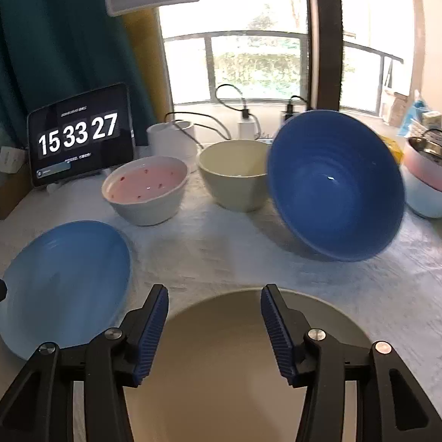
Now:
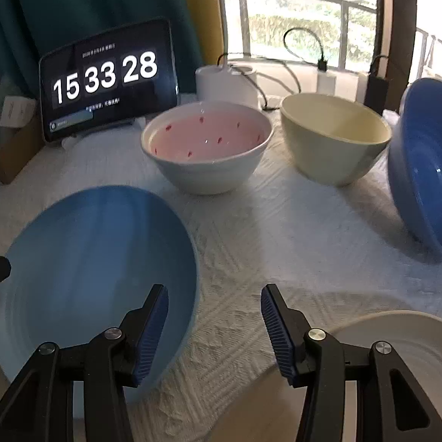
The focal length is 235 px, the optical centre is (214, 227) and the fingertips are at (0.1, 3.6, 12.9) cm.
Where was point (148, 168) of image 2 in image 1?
[110, 208]
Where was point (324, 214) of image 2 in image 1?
[231, 233]
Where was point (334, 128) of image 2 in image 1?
[249, 166]
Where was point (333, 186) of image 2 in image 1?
[242, 212]
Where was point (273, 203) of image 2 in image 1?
[193, 228]
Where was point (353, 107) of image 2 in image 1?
[264, 145]
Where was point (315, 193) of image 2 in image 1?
[227, 218]
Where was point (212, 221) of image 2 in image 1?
[150, 243]
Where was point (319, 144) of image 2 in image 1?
[219, 182]
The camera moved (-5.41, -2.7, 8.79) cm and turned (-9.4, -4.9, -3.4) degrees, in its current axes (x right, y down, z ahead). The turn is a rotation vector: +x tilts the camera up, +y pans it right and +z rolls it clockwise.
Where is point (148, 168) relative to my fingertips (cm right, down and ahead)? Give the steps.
Same point in image 1: (110, 208)
Lens distortion: too large to triangulate
Estimated depth ≈ 25.8 cm
Right of the camera ≈ -7.6 cm
Down from the camera ≈ -6.9 cm
Offset = (right, down, depth) - fingertips = (-7.6, -6.9, 25.8) - (0.1, 3.6, 12.9) = (-7.7, -10.5, 12.9) cm
Between the fingers? no
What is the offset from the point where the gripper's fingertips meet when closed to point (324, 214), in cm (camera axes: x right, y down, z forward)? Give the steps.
Same point in image 1: (231, 233)
Lens distortion: too large to triangulate
Estimated depth ≈ 19.7 cm
Right of the camera ≈ 10.1 cm
Down from the camera ≈ -1.2 cm
Offset = (right, down, depth) - fingertips = (10.1, -1.2, 19.7) - (0.1, 3.6, 12.9) = (10.0, -4.8, 6.8) cm
Between the fingers? no
